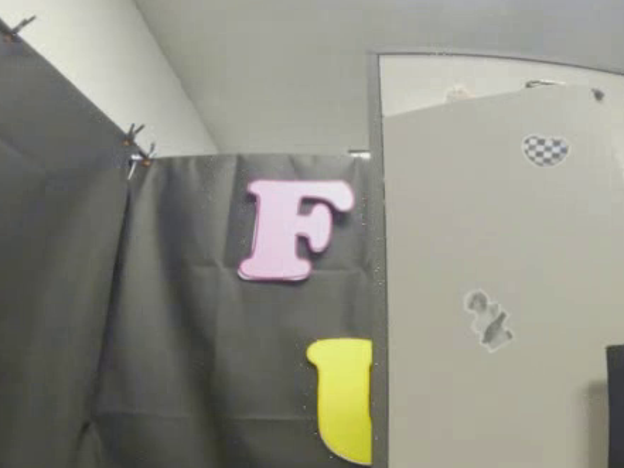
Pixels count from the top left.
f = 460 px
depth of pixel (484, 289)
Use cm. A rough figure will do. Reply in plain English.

The estimated depth of pixel (484, 289) from the camera is 41 cm.

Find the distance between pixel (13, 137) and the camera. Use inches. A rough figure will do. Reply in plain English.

Pixel (13, 137) appears at a camera distance of 35 in.

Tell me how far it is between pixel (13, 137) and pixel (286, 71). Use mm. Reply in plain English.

The real-world distance between pixel (13, 137) and pixel (286, 71) is approximately 2003 mm.

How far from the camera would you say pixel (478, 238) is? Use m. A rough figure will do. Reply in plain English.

The estimated depth of pixel (478, 238) from the camera is 0.43 m.

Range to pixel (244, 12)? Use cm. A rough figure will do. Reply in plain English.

In camera coordinates, pixel (244, 12) has a depth of 218 cm.

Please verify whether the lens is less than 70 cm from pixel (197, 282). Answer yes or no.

No

